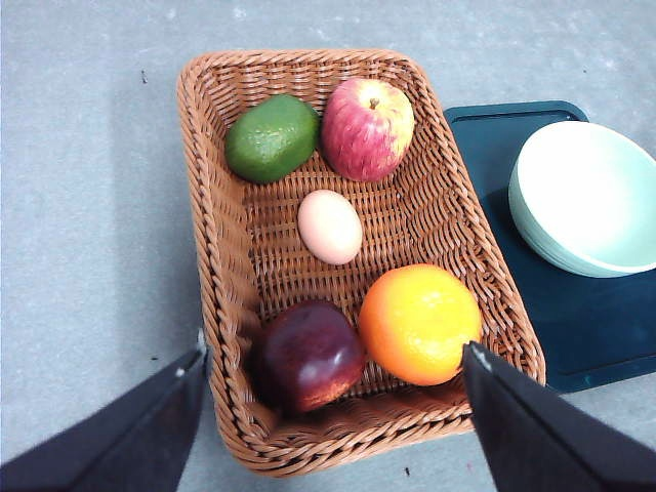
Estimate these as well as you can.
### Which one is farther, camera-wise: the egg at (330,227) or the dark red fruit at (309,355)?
the egg

